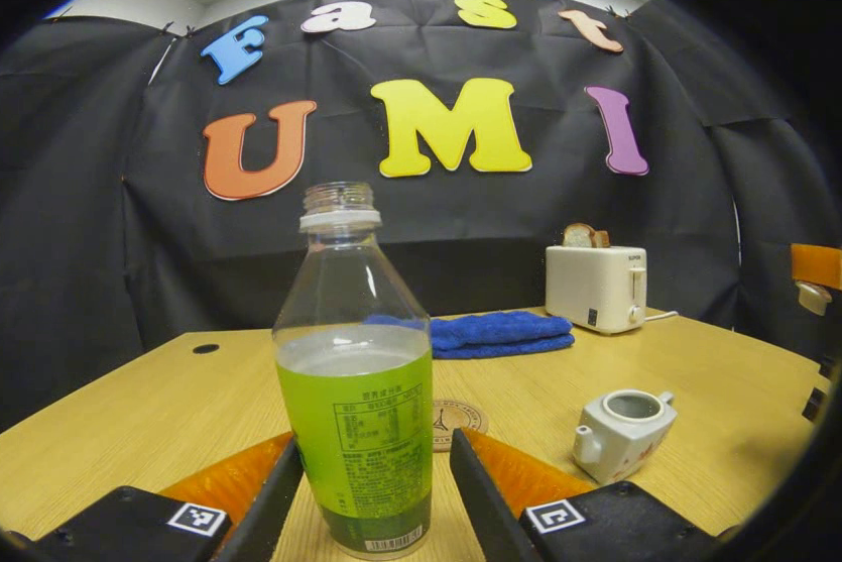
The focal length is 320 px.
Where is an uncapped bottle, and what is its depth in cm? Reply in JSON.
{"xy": [357, 379], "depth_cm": 10.5}
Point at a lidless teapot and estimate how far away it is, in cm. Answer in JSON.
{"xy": [622, 433], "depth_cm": 12.7}
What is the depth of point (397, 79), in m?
0.57
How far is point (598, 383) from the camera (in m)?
0.28
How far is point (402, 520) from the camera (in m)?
0.12
